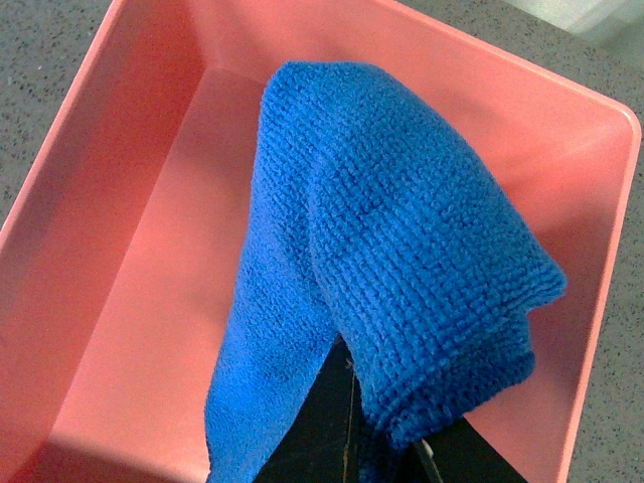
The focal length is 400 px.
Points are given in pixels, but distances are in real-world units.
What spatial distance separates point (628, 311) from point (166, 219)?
0.338 meters

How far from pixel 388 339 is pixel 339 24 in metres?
0.169

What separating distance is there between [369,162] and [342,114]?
0.016 m

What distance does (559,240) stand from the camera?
20.2 centimetres

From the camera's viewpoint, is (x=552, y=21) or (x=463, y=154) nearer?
(x=463, y=154)

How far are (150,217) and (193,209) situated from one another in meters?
0.027

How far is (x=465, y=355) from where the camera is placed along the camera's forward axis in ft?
0.214

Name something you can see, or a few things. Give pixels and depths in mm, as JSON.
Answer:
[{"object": "salmon-pink bin", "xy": [112, 261], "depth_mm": 239}, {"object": "bright blue towel", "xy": [382, 243], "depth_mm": 76}]

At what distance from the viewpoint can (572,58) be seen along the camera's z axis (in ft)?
1.044

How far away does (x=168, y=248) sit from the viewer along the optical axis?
0.255 m

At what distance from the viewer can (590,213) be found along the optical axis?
0.628ft

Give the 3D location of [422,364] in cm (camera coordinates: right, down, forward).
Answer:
(1.6, 1.9, 6.5)

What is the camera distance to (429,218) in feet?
0.247

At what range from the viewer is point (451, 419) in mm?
64

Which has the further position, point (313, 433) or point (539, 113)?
point (539, 113)

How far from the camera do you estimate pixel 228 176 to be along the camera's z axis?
26.6 centimetres

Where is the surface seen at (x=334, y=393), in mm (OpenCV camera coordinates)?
(2, 26, 69)

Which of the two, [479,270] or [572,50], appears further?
[572,50]
